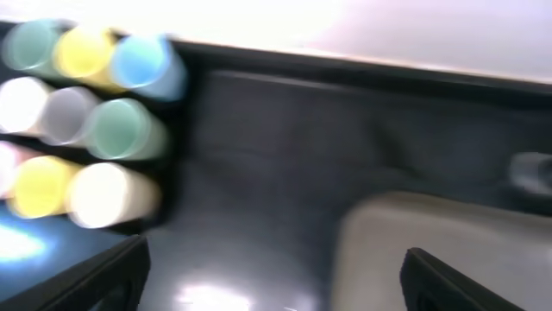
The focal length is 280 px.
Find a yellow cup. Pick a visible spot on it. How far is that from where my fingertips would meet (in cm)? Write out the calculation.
Where the fingertips would meet: pixel (275, 258), depth ≈ 9.7 cm
Yellow cup: pixel (47, 172), depth ≈ 35.0 cm
Forward = object depth - fingertip depth = 35.0 - 9.7 = 25.3 cm
Right of the fingertips ≈ -28.5 cm
Down from the fingertips ≈ -1.7 cm
Distance = sqrt(forward^2 + right^2 + down^2) = sqrt(25.3^2 + (-28.5)^2 + (-1.7)^2) = 38.1 cm
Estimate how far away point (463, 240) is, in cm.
35.8
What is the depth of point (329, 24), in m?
0.312
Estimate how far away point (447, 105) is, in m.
0.386
